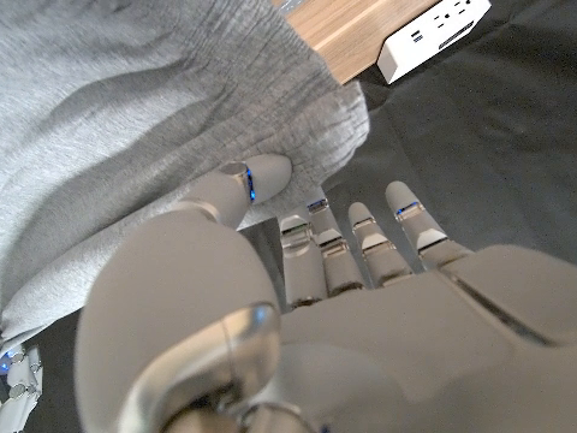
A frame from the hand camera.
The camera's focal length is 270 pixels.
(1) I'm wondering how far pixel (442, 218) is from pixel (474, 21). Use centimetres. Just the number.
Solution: 28
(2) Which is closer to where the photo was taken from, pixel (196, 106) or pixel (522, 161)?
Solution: pixel (196, 106)
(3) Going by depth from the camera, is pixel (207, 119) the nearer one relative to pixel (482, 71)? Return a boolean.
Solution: true
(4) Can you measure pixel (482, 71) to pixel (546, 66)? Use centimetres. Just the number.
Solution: 8
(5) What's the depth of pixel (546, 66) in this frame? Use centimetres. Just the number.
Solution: 46
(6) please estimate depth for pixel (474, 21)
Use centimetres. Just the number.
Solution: 44
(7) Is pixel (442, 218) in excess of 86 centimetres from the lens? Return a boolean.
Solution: false
